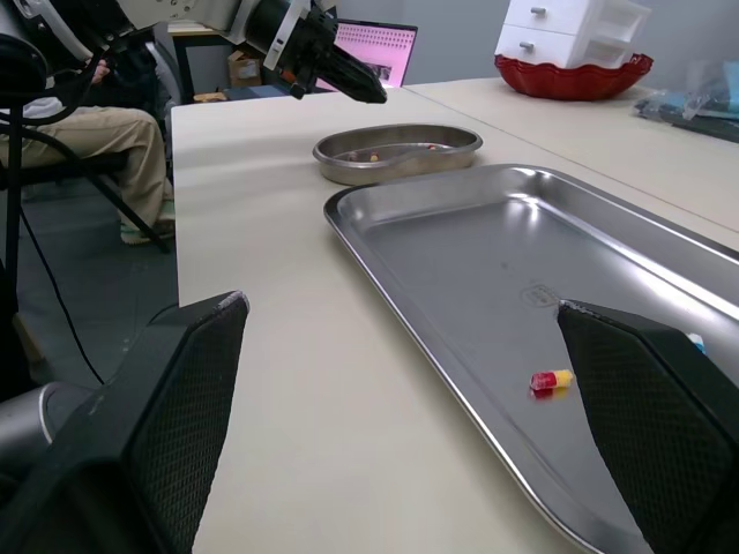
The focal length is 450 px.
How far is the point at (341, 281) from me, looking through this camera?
Roughly 28.6 cm
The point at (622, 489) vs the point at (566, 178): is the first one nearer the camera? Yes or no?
Yes
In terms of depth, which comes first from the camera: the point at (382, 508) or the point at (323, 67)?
The point at (382, 508)
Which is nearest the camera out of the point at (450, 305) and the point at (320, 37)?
The point at (450, 305)
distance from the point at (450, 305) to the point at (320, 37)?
Roughly 27.9 cm
